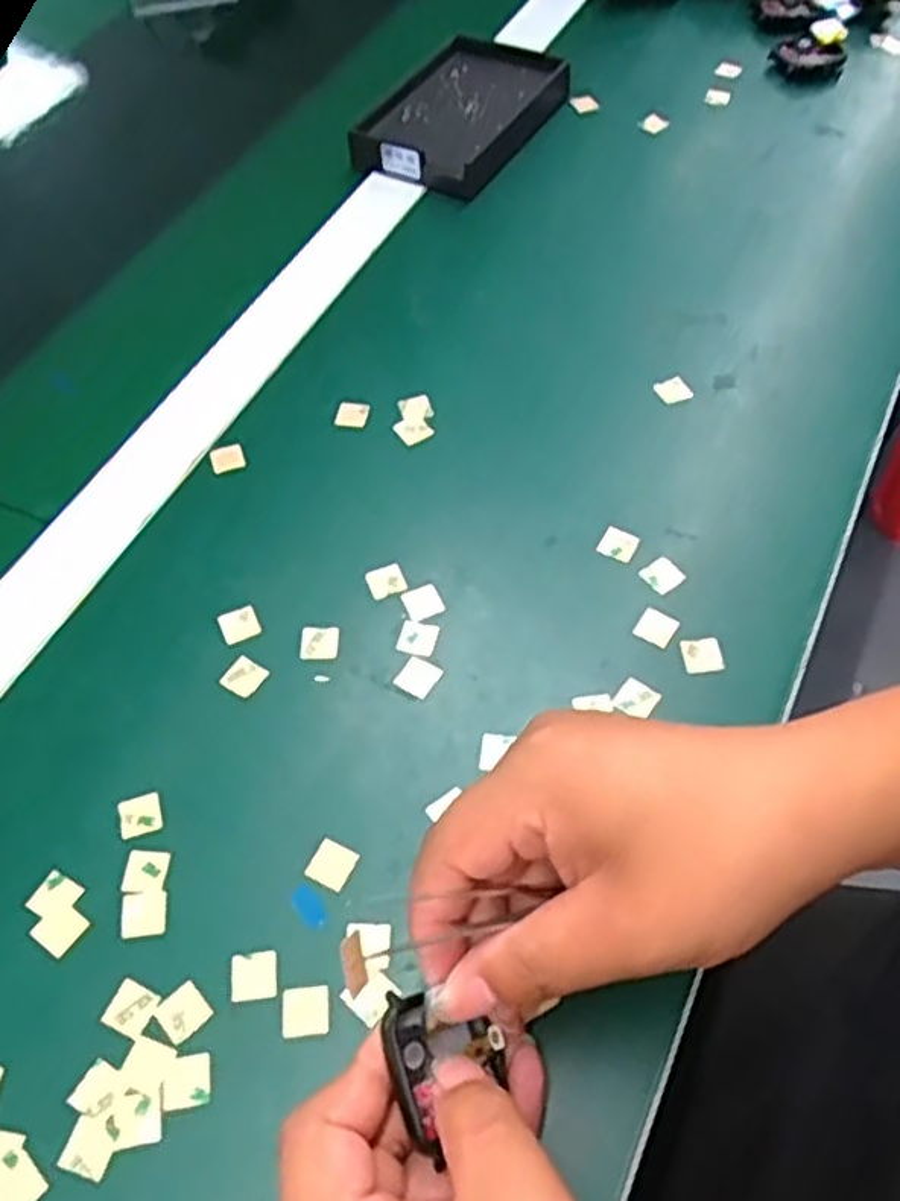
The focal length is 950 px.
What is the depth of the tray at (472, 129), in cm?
62.2
